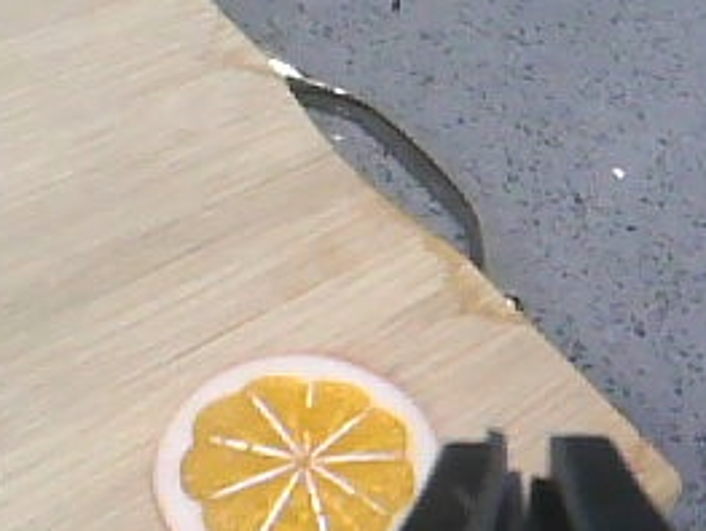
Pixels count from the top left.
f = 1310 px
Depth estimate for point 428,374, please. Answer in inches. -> 11.8 in, roughly.
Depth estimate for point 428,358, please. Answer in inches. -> 11.9 in, roughly.
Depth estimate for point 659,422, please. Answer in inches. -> 12.4 in, roughly.
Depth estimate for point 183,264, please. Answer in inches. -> 12.5 in, roughly.
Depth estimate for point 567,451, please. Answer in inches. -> 4.6 in, roughly.
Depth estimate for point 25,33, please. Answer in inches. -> 14.4 in, roughly.
